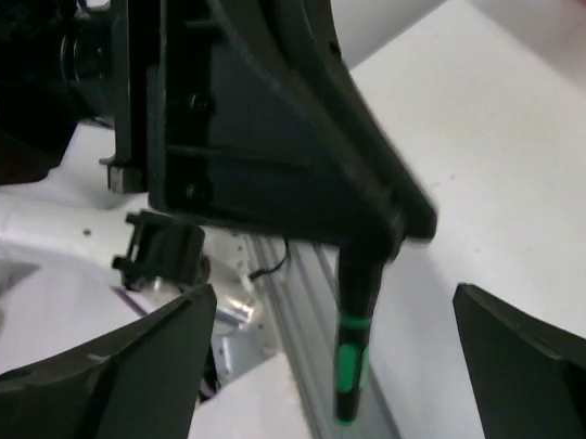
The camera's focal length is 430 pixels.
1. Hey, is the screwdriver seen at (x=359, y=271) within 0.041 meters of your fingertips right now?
yes
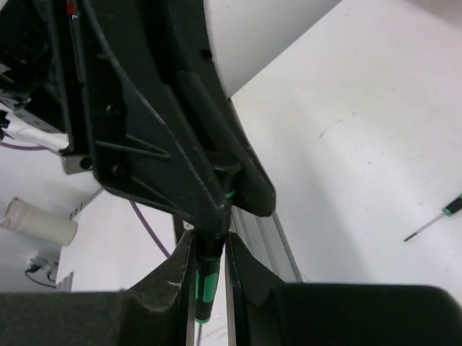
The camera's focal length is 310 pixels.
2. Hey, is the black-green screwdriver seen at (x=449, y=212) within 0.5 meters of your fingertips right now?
yes
